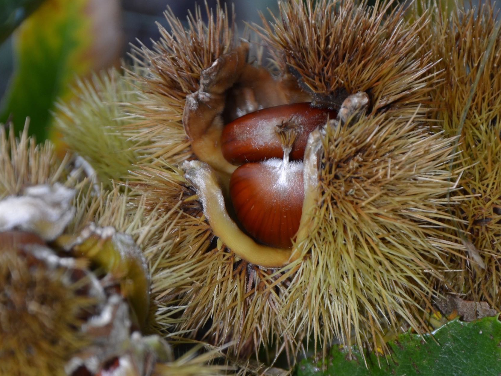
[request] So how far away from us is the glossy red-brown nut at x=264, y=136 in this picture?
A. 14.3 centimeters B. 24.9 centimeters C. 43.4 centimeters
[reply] A
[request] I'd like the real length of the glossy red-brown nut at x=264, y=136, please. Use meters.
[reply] 0.026 meters.
